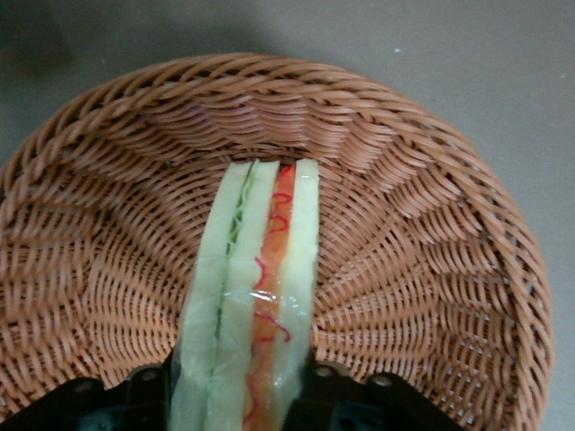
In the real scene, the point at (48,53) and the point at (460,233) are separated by twenty-four centimetres, point to point.
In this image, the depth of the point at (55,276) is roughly nineteen centimetres.
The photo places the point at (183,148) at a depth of eighteen centimetres.
